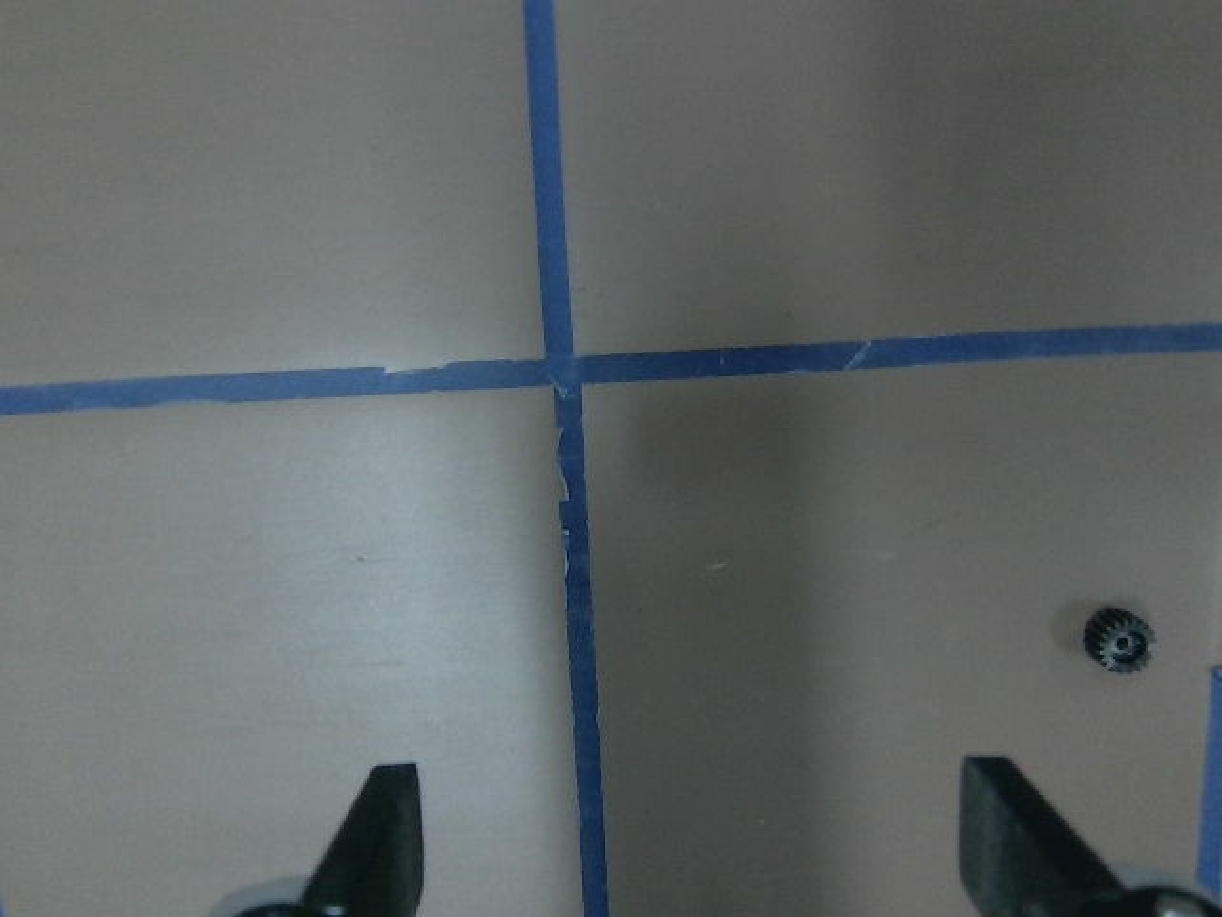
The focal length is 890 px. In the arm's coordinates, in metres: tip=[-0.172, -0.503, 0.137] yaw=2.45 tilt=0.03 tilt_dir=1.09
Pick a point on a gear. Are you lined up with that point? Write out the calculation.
Gear: at (1117, 639)
Going straight down, the gripper lands at: (651, 560)
Gap right in the picture ~ 0.169 m
Gap up in the picture ~ -0.034 m
Picture right, in the arm's axes = (cos(yaw), sin(yaw)) = (cos(2.45), sin(2.45)) = (-0.770, 0.638)
Picture up, in the arm's axes = (-sin(yaw), cos(yaw)) = (-0.638, -0.770)
Move = gap right * picture right + gap up * picture up = 0.169 * (-0.770, 0.638) + (-0.034) * (-0.638, -0.770) = (-0.108, 0.134) m
Goal = tip + move = (-0.172, -0.503) + (-0.108, 0.134) = (-0.280, -0.369) m
Distance to move = sqrt((-0.108)**2 + 0.134**2) = 0.172 m
Lined up (within 0.02 m)? 0.172 >= 0.02, so no
